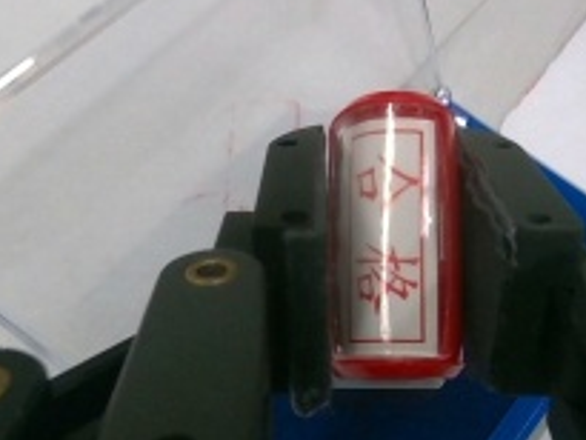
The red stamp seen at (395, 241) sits 10.0 cm from the camera.
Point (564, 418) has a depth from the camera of 8.1 cm.
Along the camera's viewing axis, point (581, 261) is 8.0 cm out.
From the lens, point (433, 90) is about 21.8 cm away.
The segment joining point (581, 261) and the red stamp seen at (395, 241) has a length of 3.0 cm.
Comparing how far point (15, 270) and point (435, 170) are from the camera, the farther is point (15, 270).
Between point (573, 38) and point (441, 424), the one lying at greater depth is point (573, 38).
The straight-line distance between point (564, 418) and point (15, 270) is 17.0 cm.
